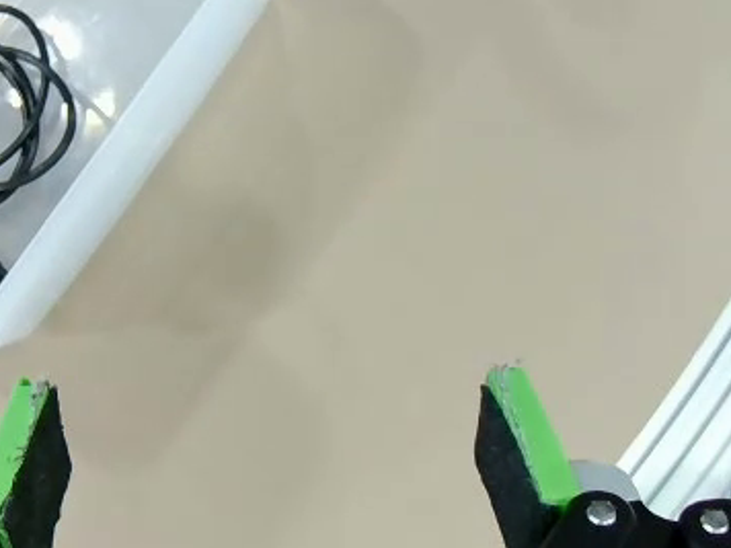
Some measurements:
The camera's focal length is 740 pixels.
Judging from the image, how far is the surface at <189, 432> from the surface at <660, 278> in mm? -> 302
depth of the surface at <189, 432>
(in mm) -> 434
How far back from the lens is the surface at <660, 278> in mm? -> 442
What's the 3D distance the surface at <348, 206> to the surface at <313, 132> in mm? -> 50
